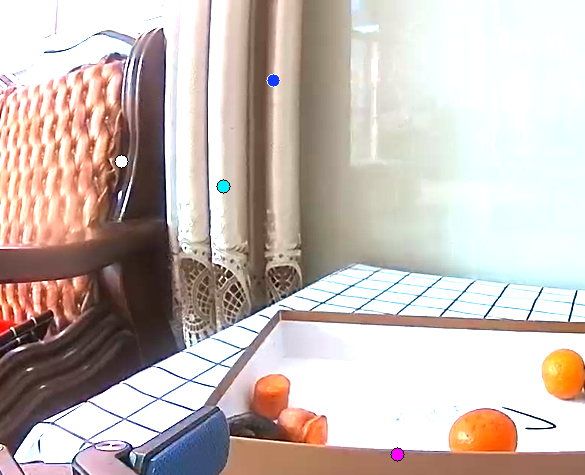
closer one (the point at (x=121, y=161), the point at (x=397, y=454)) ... the point at (x=397, y=454)
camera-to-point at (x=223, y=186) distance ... 81.7 cm
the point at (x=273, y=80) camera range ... 82.0 cm
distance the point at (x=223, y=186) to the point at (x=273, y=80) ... 17.2 cm
